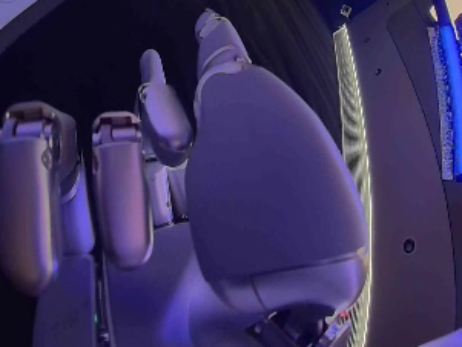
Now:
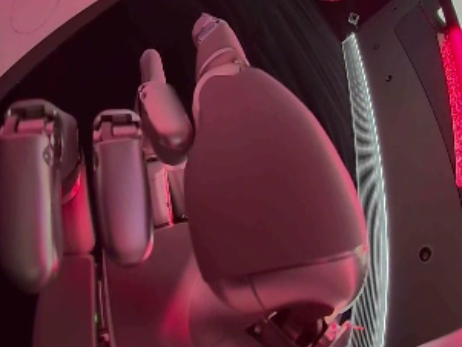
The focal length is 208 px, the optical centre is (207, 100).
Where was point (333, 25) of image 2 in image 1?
[325, 15]
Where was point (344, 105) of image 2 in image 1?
[333, 96]
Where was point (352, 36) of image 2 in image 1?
[343, 27]
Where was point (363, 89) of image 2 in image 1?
[352, 81]
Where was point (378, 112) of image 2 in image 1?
[366, 105]
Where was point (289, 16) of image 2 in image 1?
[280, 3]
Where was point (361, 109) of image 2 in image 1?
[349, 101]
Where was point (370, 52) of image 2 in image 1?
[361, 45]
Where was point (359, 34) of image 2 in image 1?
[351, 26]
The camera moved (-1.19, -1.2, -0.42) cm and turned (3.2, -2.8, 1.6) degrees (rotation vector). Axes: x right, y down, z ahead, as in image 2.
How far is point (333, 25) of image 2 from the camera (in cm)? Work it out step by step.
Same point in image 1: (325, 15)
Lens distortion: too large to triangulate
Depth ≈ 254.3 cm
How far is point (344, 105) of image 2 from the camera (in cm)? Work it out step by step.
Same point in image 1: (333, 96)
Lens distortion: too large to triangulate
Depth ≈ 168.9 cm
